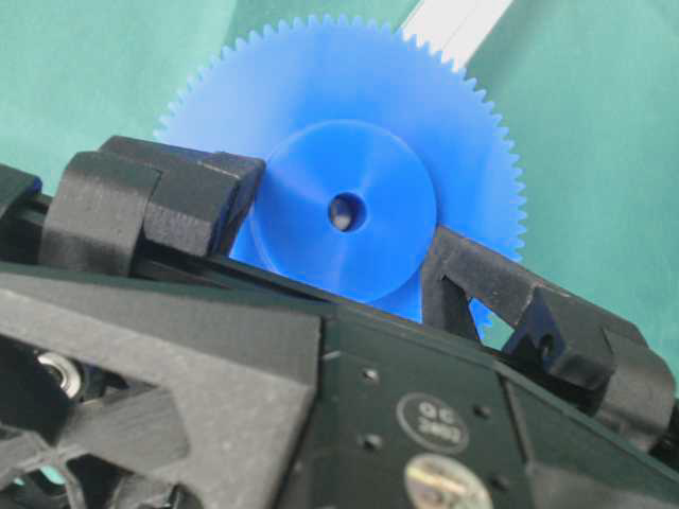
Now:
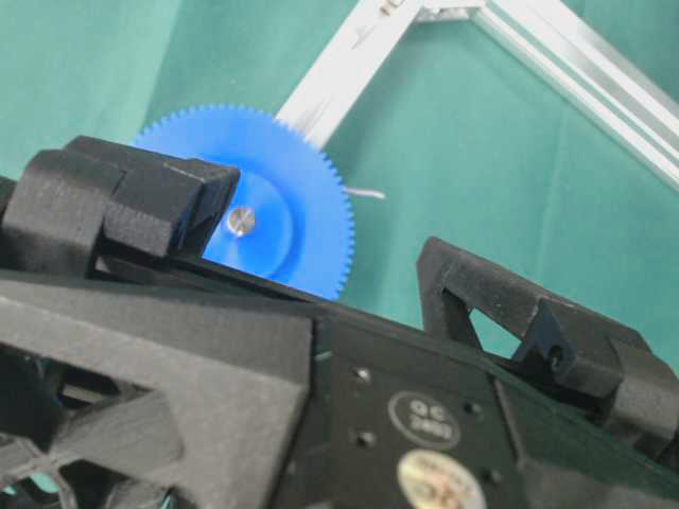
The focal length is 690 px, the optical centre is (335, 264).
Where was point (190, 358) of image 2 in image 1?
moved
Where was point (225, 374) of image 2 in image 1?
moved
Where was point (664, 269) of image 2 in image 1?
out of view
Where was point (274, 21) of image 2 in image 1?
out of view
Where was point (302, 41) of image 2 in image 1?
out of view
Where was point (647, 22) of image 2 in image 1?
out of view
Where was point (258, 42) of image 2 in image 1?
out of view
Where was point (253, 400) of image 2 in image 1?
moved
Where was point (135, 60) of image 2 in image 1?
out of view
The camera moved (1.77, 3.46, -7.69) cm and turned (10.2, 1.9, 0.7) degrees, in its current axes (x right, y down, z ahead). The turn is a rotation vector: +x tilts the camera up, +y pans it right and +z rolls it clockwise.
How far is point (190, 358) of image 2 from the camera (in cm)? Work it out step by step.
Same point in image 1: it moved, so can't triangulate
Depth ≈ 9.2 cm
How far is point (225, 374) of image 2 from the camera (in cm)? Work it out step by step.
Same point in image 1: it moved, so can't triangulate
Depth ≈ 9.2 cm
